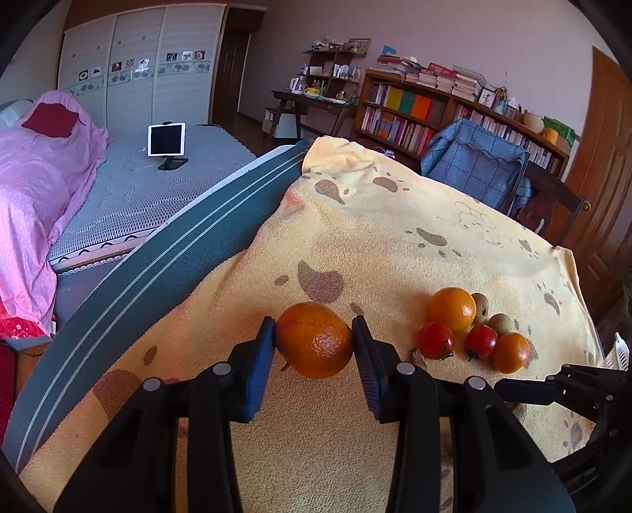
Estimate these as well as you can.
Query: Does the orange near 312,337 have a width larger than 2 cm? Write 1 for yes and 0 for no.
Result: 1
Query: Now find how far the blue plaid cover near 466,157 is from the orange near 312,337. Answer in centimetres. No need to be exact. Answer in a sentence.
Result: The distance is about 139 cm.
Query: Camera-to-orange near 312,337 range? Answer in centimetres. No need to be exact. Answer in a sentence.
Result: It's about 10 cm away.
